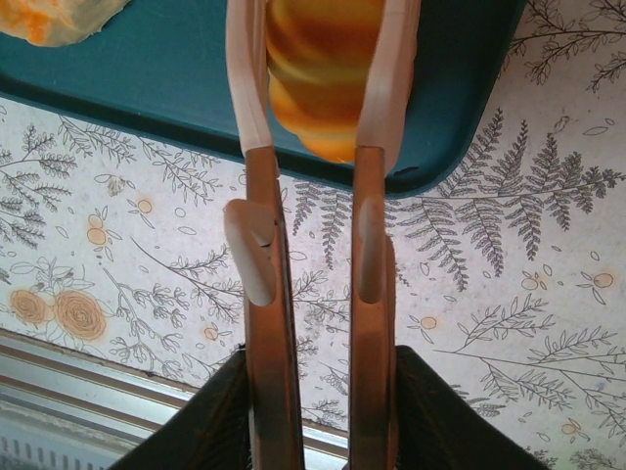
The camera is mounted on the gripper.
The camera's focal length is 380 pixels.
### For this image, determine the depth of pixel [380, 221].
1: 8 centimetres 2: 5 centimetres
1: 8 centimetres

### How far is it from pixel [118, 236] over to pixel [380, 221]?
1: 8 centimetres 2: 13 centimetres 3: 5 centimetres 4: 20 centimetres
4: 20 centimetres

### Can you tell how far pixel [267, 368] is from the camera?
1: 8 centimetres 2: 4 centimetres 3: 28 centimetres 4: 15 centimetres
1: 8 centimetres

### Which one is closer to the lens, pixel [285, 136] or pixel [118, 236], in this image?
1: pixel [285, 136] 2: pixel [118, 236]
1: pixel [285, 136]

